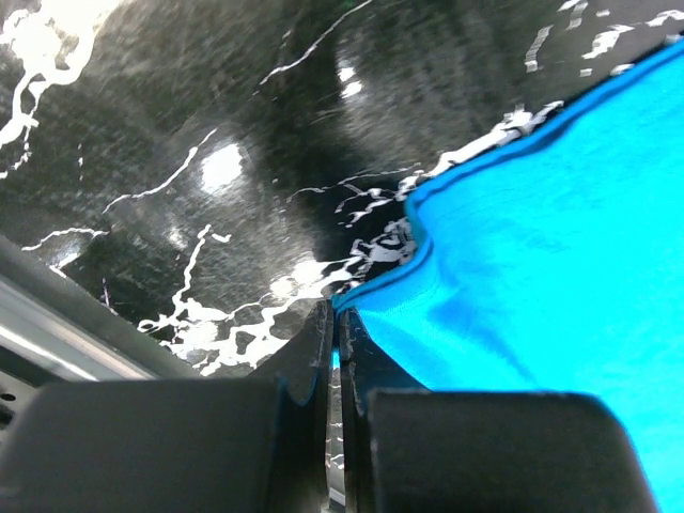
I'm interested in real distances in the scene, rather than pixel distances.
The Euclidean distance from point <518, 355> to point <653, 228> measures 9 cm.
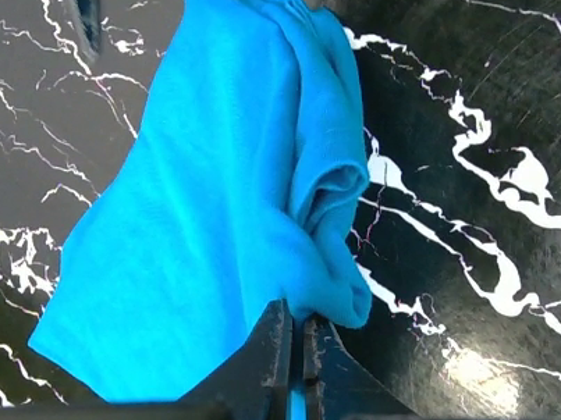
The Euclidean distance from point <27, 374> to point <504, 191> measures 33 cm.
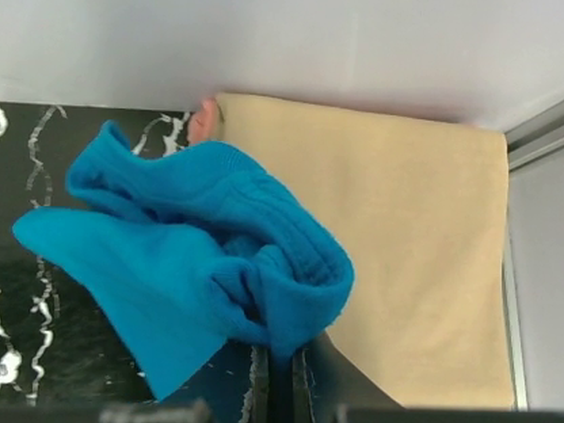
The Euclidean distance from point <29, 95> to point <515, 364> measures 46 cm.
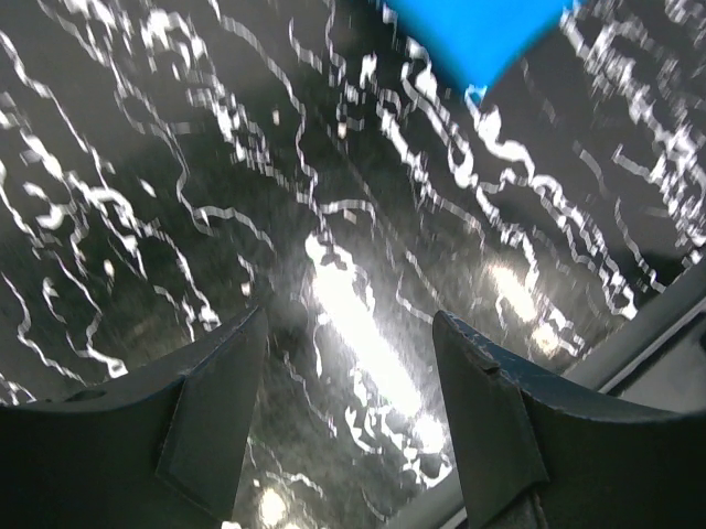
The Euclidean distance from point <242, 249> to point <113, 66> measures 15 cm.
